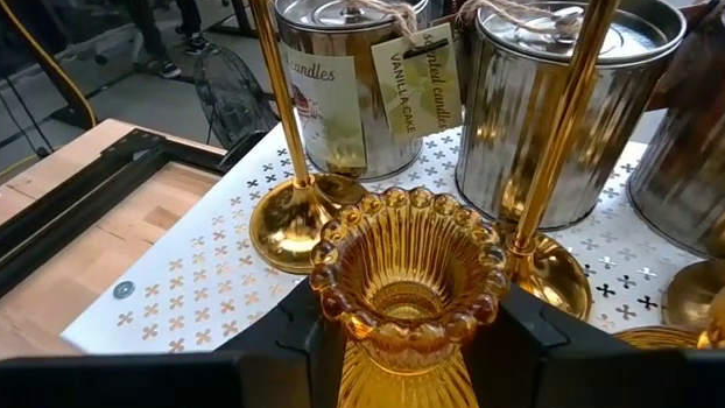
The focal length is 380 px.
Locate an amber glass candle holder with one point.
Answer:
(409, 286)

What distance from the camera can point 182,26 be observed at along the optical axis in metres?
2.830

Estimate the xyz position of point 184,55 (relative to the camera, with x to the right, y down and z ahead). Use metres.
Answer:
(-1.240, -1.039, 2.665)

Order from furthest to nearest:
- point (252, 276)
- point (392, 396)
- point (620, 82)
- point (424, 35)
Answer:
point (252, 276), point (424, 35), point (620, 82), point (392, 396)

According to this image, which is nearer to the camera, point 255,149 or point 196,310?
point 196,310

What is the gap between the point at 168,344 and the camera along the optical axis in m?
0.160

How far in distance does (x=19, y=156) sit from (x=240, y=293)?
272.6cm

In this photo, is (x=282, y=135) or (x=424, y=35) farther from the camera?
(x=282, y=135)

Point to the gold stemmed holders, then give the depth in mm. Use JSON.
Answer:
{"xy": [294, 223], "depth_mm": 184}

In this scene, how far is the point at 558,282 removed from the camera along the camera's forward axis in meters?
0.157

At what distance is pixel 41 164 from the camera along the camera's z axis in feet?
1.764

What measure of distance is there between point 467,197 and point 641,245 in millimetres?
82

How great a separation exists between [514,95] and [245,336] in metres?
0.130

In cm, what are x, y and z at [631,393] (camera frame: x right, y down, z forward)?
(3.0, 2.1, 4.2)

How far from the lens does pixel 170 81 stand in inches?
97.94

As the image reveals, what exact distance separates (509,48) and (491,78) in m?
0.014

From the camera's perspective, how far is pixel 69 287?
38.4cm

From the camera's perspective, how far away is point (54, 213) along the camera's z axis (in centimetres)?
44.0

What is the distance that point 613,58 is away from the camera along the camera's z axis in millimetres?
125
